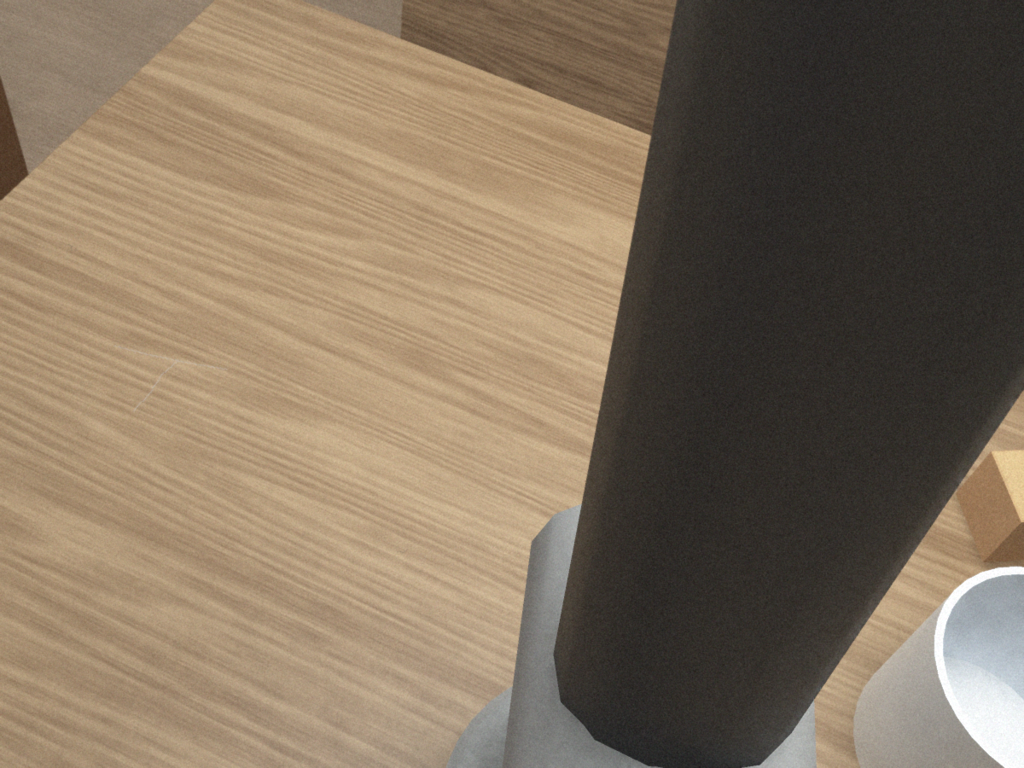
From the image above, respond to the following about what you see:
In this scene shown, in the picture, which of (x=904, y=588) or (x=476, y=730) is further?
(x=904, y=588)

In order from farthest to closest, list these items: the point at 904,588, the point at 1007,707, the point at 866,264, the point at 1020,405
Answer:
the point at 1020,405
the point at 904,588
the point at 1007,707
the point at 866,264

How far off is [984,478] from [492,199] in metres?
0.29

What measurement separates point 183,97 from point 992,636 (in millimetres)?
497

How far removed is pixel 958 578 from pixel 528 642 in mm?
284

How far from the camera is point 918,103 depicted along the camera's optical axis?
0.386 ft

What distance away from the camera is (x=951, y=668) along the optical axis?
49.4cm

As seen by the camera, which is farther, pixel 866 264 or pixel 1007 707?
pixel 1007 707

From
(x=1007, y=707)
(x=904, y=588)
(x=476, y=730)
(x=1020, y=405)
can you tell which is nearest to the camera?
(x=476, y=730)

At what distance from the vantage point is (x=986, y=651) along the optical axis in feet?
1.60

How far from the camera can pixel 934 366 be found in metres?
0.15

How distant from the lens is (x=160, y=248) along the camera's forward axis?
1.914 feet

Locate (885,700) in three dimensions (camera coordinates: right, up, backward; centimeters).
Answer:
(14.5, -12.3, -44.9)

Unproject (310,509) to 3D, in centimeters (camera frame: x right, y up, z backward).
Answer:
(-8.8, -5.5, -50.6)

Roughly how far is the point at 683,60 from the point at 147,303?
46.2cm

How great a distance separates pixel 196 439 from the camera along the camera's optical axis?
520mm

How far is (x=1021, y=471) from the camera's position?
51.7cm

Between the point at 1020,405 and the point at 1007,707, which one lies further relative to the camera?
the point at 1020,405

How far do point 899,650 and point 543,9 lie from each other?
2.209 feet

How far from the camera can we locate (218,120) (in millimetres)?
643

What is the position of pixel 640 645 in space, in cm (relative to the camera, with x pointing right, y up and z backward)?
(2.6, -5.3, -23.5)

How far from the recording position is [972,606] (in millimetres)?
456
